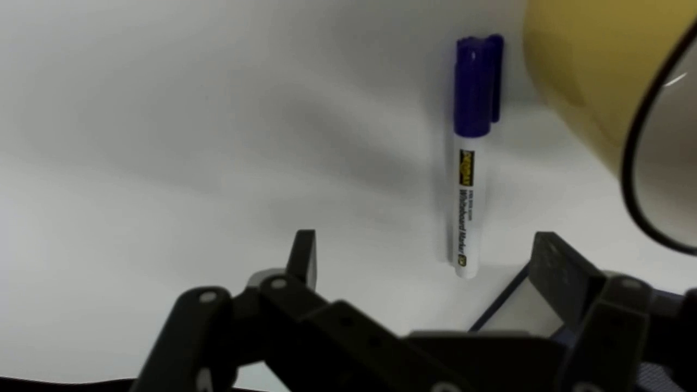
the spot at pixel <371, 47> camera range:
16.0 cm
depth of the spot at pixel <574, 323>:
13.2 cm
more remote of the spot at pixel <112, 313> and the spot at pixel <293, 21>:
The spot at pixel <112, 313>
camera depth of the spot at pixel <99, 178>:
19.7 cm
